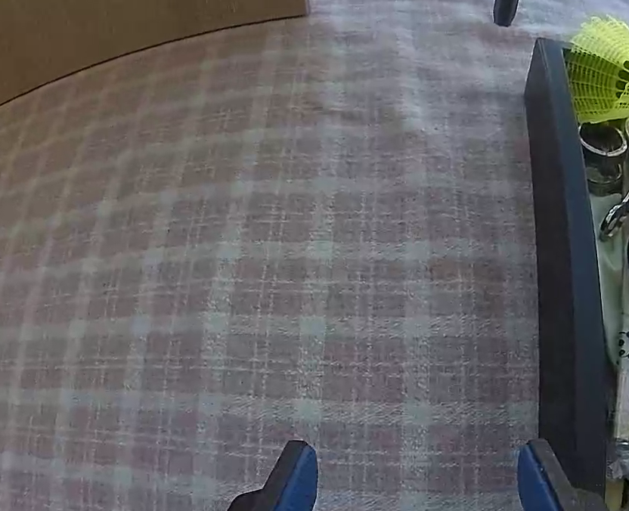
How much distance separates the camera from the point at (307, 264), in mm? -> 225 mm
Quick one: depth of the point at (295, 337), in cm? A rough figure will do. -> 21 cm
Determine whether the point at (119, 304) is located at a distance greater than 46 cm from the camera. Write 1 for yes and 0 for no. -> 0
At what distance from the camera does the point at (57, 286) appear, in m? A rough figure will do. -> 0.26 m
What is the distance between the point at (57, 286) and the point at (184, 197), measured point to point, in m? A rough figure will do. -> 0.10 m
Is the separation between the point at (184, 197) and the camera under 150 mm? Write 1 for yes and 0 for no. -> 0
